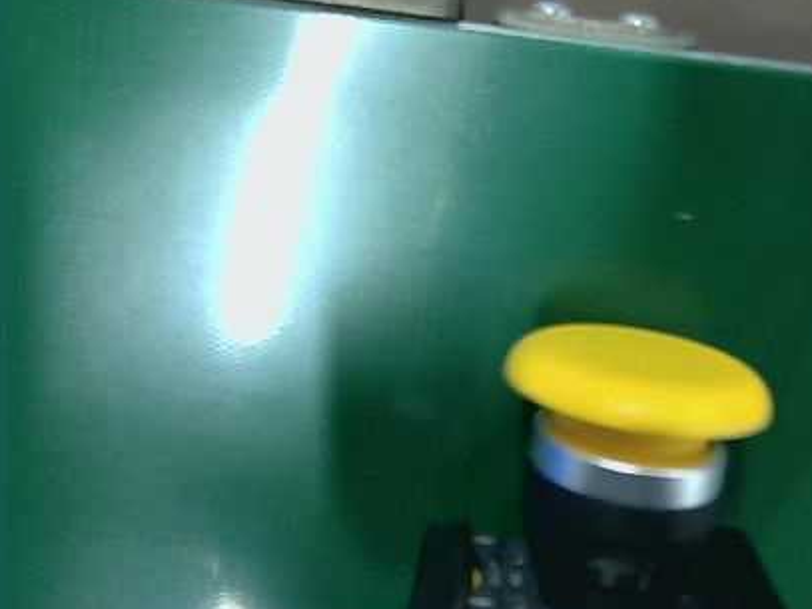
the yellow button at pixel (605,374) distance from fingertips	1.8 inches
